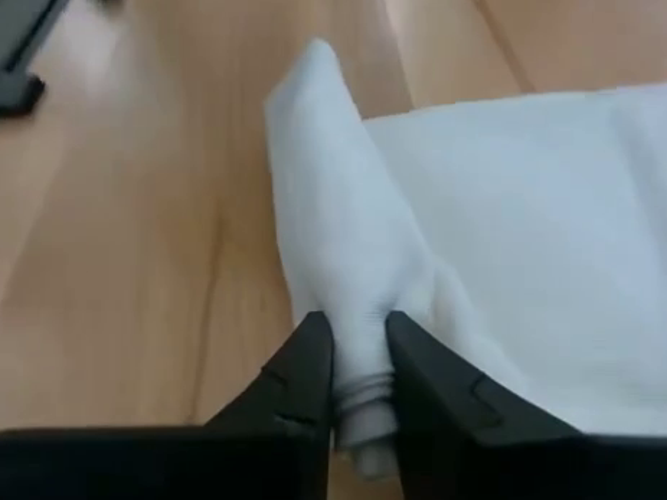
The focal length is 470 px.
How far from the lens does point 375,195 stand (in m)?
0.126

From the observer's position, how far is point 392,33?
18.7cm

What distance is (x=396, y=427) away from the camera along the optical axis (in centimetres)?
8.8

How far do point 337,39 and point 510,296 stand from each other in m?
0.126

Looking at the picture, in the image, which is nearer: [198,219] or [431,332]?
[431,332]

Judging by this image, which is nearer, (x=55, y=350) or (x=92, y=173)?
(x=55, y=350)

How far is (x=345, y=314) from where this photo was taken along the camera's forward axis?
0.325ft

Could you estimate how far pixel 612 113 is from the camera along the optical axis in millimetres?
150

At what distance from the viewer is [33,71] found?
0.193m

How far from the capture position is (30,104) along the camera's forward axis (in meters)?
0.180

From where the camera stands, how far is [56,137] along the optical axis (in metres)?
0.171

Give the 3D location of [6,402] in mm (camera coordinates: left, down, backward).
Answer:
(85, 40, -118)

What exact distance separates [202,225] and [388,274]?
0.065 m

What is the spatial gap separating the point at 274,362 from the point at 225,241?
70mm

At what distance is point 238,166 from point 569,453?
135 millimetres

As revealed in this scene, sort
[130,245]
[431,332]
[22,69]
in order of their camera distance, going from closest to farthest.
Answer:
[431,332] → [130,245] → [22,69]

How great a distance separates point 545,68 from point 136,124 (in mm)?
150

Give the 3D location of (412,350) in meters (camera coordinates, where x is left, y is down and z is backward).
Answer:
(-0.014, 0.018, -0.084)

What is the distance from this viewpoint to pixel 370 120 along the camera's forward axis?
0.158m

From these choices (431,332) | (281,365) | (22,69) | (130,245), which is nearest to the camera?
(281,365)

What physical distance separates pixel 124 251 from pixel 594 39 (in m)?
0.183

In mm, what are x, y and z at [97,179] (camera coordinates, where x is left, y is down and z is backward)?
(82, -24, -159)
